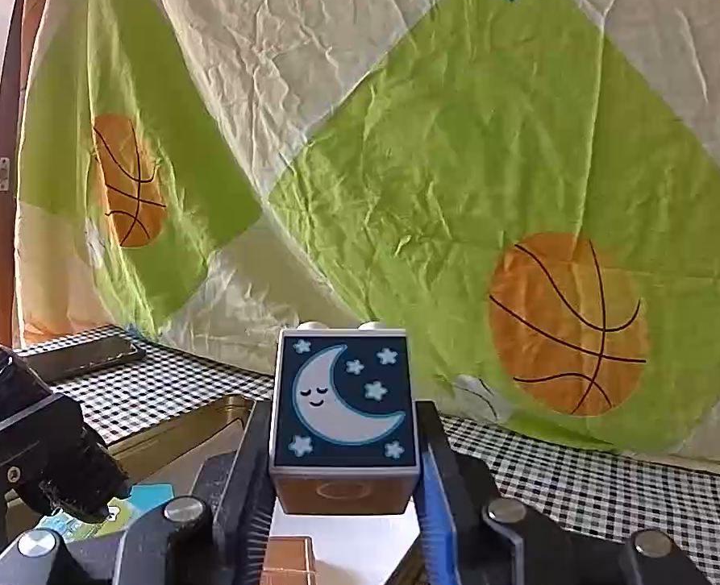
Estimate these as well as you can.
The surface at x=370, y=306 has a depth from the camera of 47.7 centimeters.
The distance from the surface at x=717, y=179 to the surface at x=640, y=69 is 11.4 centimeters.
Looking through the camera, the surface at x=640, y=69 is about 34.3 centimeters away.
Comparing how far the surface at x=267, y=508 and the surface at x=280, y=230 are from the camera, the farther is the surface at x=280, y=230.
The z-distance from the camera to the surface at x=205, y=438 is 36.4 centimeters.
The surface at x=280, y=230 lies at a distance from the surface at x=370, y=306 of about 12.3 centimeters.
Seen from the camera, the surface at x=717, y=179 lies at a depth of 33.5 centimeters.
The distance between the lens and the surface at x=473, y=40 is 38.7 centimeters.
